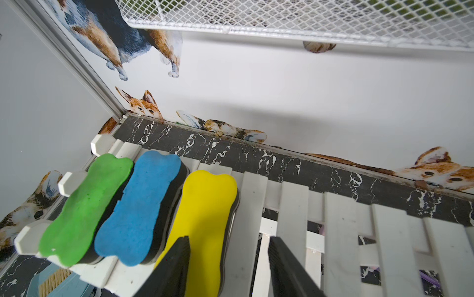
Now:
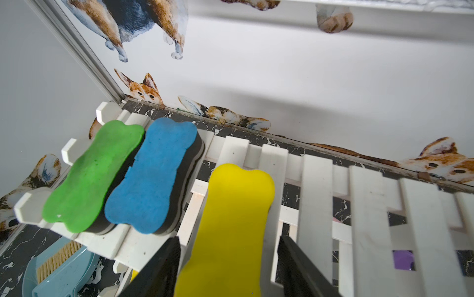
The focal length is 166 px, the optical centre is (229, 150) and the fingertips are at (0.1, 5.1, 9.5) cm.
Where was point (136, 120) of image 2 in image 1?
[128, 150]
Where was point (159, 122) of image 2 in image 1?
[147, 154]
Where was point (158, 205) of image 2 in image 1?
[143, 238]
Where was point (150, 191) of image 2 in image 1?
[136, 224]
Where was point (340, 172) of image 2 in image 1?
[316, 199]
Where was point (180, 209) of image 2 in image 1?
[165, 238]
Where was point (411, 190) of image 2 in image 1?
[381, 216]
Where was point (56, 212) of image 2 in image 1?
[51, 246]
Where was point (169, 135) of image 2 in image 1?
[156, 168]
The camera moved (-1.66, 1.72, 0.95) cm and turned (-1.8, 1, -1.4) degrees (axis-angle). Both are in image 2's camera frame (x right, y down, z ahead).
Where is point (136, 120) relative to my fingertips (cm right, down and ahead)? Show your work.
Match in image 1: (128, 150)
Lens distortion: small, but non-square pixels can throw off triangulation
Estimated depth ≈ 15.1 cm
Right of the camera ≈ -8.5 cm
Down from the camera ≈ -2.5 cm
From the fingertips = (right, down, depth) - fingertips = (-8.5, -2.5, 15.1) - (0.1, 5.1, 9.5) = (-8.6, -7.6, 5.6) cm
Between the fingers? no
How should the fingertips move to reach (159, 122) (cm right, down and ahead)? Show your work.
Match in image 1: (147, 154)
Lens distortion: small, but non-square pixels can throw off triangulation
Estimated depth ≈ 12.3 cm
Right of the camera = (x - centre x) * depth / focal length = (159 - 229) * 12.3 / 166 = -5.2 cm
Down from the camera = (y - centre y) * depth / focal length = (122 - 150) * 12.3 / 166 = -2.1 cm
From the fingertips = (right, down, depth) - fingertips = (-5.2, -2.1, 12.3) - (0.1, 5.1, 9.5) = (-5.3, -7.2, 2.8) cm
Between the fingers? no
